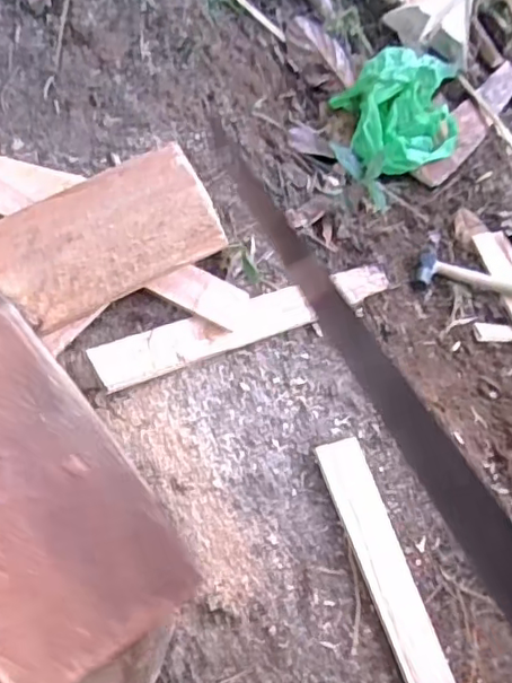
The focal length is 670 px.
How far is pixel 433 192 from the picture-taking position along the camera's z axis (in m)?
0.851

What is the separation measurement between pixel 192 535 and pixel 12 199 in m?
0.314

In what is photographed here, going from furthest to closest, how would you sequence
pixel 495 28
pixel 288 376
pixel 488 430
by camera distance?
pixel 495 28 → pixel 488 430 → pixel 288 376

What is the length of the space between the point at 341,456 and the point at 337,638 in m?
0.144

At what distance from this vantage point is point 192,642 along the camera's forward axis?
0.497 m

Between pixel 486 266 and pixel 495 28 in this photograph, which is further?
pixel 495 28

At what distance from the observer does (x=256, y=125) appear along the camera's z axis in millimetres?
759

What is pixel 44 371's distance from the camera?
373mm

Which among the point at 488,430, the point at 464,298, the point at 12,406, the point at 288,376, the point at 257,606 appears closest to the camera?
the point at 12,406

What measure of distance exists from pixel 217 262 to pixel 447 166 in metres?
0.403

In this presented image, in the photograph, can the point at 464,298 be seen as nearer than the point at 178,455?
No

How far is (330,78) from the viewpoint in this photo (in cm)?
85.5

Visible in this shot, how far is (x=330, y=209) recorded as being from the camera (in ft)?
2.403

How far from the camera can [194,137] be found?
0.674 m

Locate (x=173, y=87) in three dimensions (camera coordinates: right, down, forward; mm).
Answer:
(-82, -250, 676)

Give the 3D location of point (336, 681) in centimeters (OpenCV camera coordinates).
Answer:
(6.3, 26.6, 51.1)

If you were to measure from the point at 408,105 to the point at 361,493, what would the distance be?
0.515 metres

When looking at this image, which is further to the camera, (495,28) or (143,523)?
(495,28)

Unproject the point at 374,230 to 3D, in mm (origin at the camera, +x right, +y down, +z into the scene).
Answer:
(136, -126, 771)

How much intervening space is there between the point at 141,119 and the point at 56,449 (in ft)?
1.292

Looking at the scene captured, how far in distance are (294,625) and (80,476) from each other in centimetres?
24.7

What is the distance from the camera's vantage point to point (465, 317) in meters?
0.764

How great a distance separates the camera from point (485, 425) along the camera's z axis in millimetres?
688
